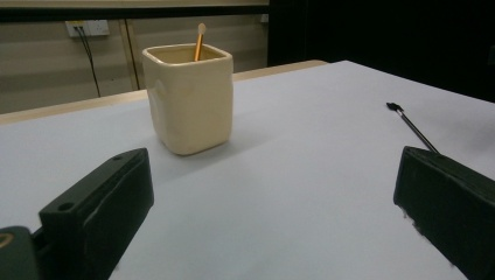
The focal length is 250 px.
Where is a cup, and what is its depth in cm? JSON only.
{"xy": [189, 86], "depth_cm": 25.3}
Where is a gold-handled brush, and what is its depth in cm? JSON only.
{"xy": [201, 27], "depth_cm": 31.4}
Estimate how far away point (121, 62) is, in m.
1.37
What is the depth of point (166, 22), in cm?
143.1
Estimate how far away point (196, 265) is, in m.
0.19
